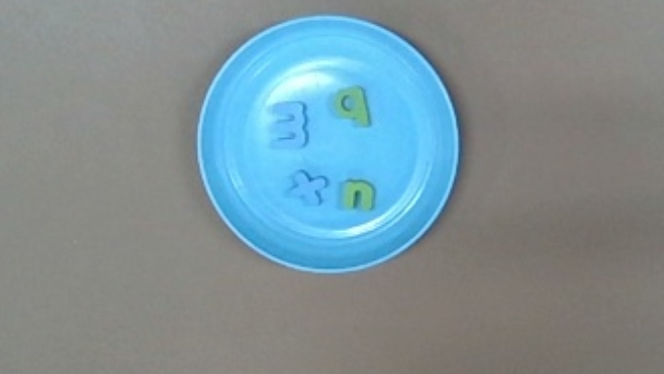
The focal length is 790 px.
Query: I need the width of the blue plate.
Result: 199 millimeters
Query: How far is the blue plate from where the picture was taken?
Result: 619 millimeters
